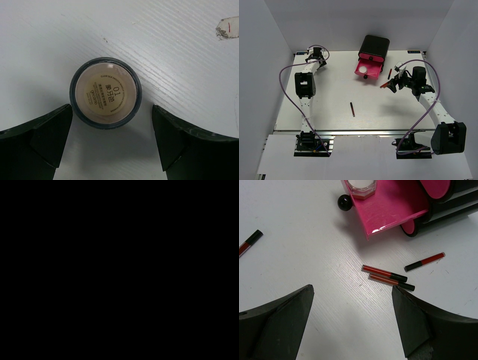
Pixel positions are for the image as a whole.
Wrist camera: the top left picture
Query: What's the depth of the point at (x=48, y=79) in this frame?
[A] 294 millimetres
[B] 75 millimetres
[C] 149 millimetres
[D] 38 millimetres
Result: C
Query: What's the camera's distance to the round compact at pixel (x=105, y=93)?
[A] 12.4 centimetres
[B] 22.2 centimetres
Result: A
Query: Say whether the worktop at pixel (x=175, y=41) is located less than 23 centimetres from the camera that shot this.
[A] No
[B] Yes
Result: B
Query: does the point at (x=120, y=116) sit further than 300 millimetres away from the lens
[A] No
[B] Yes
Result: A
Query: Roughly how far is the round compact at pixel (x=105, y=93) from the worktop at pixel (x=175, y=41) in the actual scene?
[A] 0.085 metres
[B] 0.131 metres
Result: A
